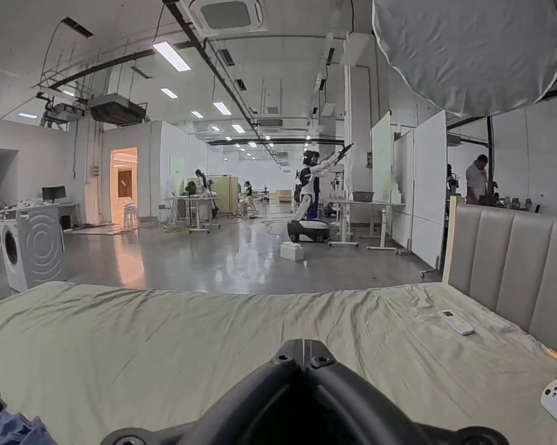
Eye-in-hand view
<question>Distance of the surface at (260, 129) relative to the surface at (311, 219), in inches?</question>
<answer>about 181.4 in</answer>
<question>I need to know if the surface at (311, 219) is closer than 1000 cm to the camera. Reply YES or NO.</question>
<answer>YES</answer>
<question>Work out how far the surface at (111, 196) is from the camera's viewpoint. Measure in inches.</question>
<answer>about 259.3 in</answer>
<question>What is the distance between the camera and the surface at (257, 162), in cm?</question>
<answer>about 766.5 cm</answer>
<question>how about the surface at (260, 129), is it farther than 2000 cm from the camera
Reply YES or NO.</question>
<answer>NO</answer>
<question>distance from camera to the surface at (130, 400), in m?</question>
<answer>about 0.372 m</answer>
